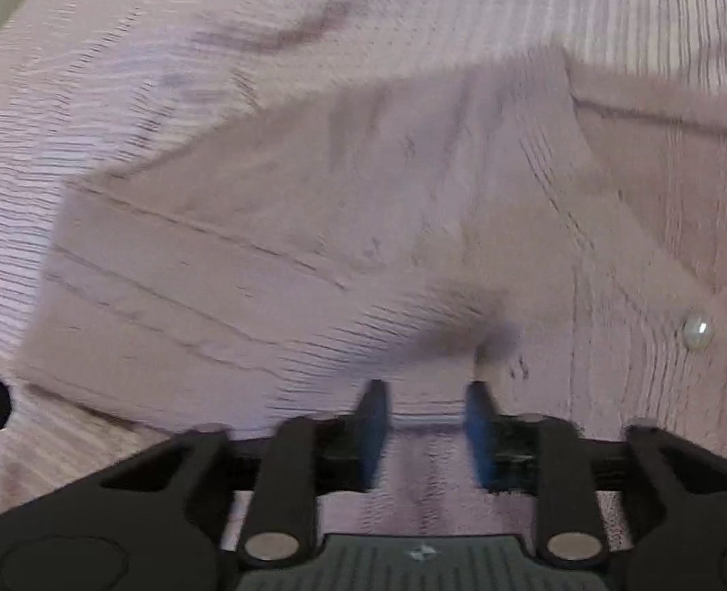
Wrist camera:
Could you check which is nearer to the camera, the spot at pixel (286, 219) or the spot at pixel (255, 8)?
spot at pixel (286, 219)
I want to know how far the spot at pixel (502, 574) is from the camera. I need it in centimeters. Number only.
5.3
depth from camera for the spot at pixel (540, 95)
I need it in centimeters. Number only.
21.1
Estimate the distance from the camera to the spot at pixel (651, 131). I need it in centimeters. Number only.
18.9
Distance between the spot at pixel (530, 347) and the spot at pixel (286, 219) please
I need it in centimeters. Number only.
12.3
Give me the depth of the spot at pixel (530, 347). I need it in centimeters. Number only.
17.4
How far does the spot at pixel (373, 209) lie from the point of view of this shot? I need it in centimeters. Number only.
21.7
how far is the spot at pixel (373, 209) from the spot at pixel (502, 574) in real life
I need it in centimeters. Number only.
17.9
